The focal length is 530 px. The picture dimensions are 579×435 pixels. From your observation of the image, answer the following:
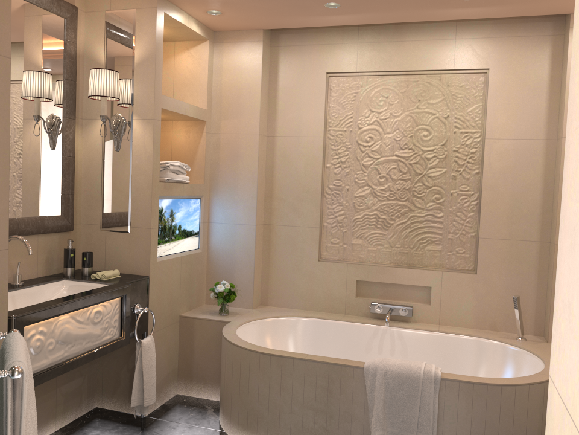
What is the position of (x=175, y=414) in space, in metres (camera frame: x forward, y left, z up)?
(3.26, 0.70, -1.20)

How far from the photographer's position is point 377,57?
3.62 metres

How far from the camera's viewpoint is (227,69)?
3.79 meters

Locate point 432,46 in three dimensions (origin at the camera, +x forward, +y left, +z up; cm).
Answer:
(352, -94, 112)

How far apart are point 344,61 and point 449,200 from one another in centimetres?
118

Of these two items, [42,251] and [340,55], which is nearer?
[42,251]

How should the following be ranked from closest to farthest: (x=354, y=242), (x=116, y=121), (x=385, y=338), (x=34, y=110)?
(x=34, y=110), (x=116, y=121), (x=385, y=338), (x=354, y=242)

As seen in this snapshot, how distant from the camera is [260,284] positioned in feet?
12.9

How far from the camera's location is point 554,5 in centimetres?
301

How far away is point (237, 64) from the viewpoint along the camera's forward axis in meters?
3.77

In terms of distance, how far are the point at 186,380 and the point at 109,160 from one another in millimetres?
1517

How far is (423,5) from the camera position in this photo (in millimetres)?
3110

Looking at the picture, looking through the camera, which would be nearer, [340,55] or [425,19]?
[425,19]

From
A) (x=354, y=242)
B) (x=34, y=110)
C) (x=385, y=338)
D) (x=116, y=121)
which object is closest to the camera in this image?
(x=34, y=110)

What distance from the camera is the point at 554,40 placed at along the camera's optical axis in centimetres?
330

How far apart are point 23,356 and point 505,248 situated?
2922mm

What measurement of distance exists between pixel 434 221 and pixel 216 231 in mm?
1531

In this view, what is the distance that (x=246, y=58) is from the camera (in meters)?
3.75

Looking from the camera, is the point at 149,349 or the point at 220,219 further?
the point at 220,219

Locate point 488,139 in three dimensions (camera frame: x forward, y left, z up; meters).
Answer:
(3.44, -1.28, 0.50)

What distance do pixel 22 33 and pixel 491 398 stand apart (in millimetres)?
2952

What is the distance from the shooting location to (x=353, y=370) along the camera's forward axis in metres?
2.68

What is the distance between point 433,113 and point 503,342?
1.52m
